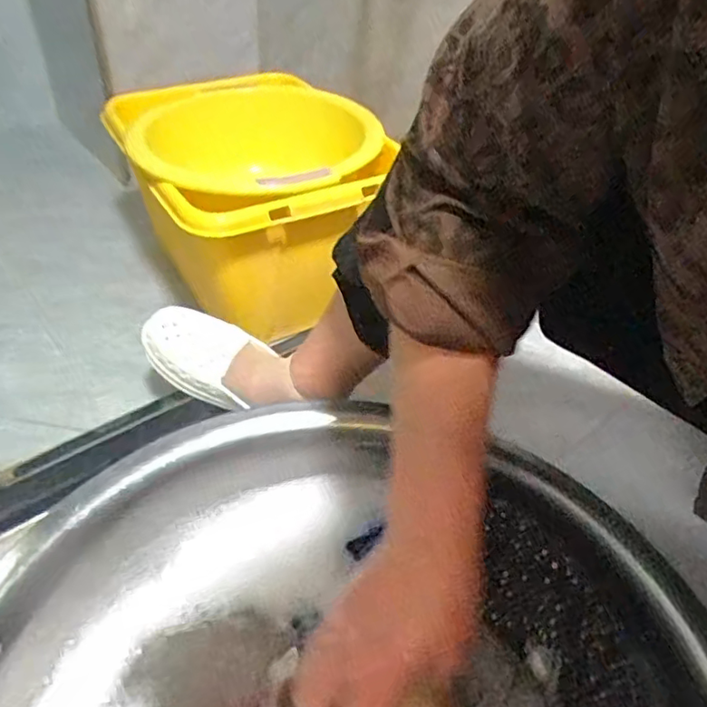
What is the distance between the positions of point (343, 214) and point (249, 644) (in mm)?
477

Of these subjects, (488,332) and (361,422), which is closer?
(488,332)

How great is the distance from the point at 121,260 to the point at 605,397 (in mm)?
844

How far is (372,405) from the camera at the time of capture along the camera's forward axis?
0.575 metres

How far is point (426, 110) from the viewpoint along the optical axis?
0.315 meters

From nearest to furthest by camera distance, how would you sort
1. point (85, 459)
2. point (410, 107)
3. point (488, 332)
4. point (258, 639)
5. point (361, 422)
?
1. point (488, 332)
2. point (258, 639)
3. point (361, 422)
4. point (85, 459)
5. point (410, 107)

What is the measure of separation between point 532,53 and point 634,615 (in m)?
0.378

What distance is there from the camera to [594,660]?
0.421 meters

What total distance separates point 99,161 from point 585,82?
1.254 meters

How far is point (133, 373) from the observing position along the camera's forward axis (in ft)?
2.705

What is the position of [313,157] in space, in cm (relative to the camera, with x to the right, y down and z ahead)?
(-6.8, -33.1, 102.3)

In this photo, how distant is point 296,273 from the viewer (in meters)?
0.793

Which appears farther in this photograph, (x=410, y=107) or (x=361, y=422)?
(x=410, y=107)

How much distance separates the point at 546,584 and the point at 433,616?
14.1 centimetres

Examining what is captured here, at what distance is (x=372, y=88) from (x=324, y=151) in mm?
147

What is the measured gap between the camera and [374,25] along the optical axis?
36.32 inches

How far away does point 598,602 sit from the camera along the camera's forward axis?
433mm

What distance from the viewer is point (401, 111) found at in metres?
1.145

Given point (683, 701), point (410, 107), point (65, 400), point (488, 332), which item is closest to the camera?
point (488, 332)

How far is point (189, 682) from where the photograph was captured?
1.580ft

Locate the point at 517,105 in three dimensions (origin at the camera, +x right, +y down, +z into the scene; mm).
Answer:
(72, -109, 266)

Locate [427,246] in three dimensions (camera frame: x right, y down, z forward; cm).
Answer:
(4.1, -5.9, 33.7)

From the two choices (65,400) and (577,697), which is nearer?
(577,697)
